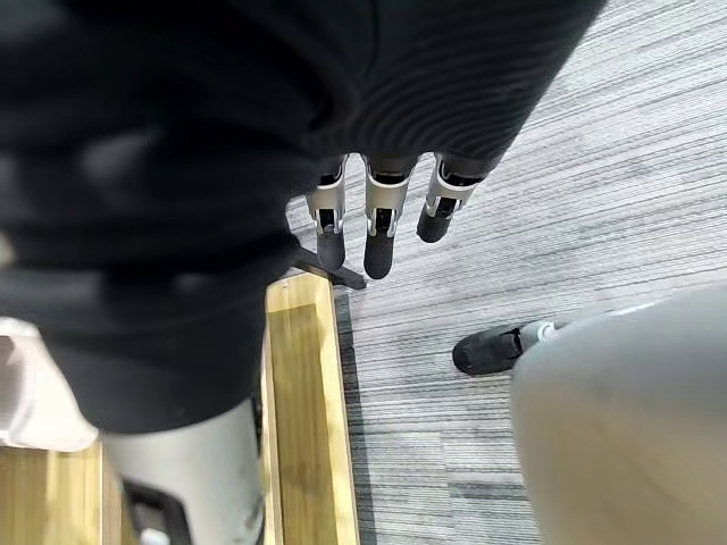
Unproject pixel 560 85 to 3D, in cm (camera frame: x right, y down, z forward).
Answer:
(32.3, -31.1, 53.5)

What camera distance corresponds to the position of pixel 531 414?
135mm

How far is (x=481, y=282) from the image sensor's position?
54.5 centimetres

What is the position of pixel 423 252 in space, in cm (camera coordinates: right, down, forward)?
(12.0, -5.5, 59.7)

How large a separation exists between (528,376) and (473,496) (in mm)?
470

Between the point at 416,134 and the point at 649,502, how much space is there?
111 mm

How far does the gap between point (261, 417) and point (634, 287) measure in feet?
1.800

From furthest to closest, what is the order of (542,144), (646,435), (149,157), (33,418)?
1. (542,144)
2. (33,418)
3. (646,435)
4. (149,157)

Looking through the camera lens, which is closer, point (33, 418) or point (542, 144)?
point (33, 418)

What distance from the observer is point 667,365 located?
0.311 feet

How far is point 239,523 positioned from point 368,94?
0.079 m

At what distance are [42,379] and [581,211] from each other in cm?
62.3

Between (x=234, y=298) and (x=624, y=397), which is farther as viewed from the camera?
(x=624, y=397)

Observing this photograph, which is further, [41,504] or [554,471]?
[41,504]

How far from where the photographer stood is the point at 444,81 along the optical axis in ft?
0.186

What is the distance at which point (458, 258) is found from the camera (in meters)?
0.567

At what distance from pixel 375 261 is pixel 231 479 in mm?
134

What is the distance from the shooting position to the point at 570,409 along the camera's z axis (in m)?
0.118

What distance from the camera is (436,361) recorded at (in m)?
0.561

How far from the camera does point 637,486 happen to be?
0.092m

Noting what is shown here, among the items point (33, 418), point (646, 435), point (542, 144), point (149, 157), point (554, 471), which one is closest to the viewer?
point (149, 157)

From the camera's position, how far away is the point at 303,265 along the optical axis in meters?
0.496

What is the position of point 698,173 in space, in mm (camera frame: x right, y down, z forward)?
(454, -146, 445)
